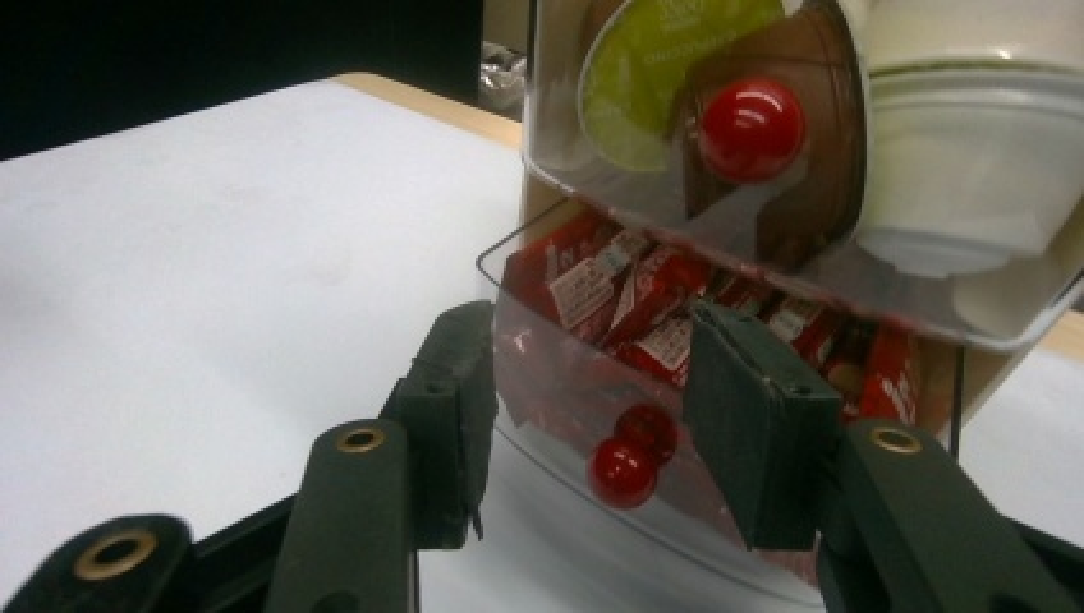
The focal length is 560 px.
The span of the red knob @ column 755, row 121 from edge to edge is 0.016 m.
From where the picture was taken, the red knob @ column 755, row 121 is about 0.091 m away.
